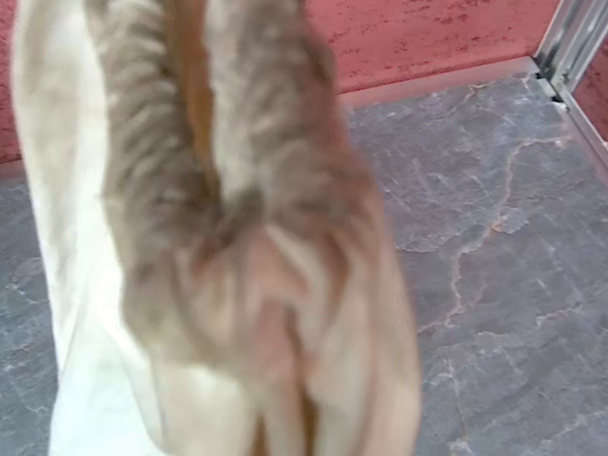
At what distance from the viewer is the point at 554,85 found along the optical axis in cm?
45.2

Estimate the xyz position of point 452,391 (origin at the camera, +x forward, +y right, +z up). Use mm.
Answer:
(301, 90, -92)

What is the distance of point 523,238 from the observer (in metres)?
0.346

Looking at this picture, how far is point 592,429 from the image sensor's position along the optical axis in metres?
0.292

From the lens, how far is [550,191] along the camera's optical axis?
1.189 feet

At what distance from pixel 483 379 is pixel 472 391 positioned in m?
0.011

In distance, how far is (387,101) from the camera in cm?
40.3

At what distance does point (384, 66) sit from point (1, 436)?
0.385 meters

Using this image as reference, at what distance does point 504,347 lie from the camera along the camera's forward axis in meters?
0.313

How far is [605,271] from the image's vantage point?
1.094 feet

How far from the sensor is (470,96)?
40.6cm

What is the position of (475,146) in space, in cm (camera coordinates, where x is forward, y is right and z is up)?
(38.2, 13.9, 6.3)

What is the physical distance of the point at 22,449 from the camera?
0.951 feet

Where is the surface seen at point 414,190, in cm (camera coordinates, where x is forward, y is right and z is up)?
(36.5, 8.5, 2.9)
